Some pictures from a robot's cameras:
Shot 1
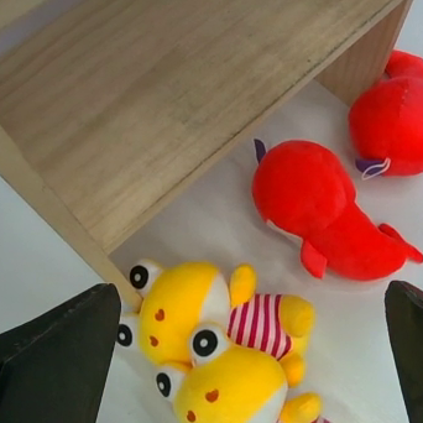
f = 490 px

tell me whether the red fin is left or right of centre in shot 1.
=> right
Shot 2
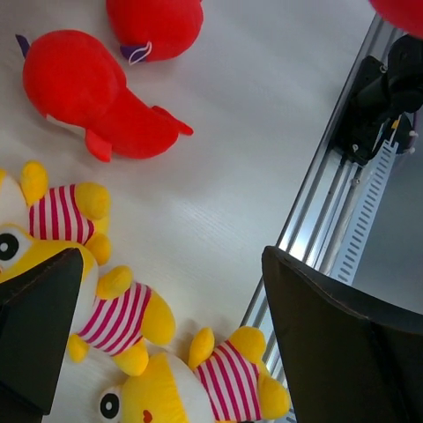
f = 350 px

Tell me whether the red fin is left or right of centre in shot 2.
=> left
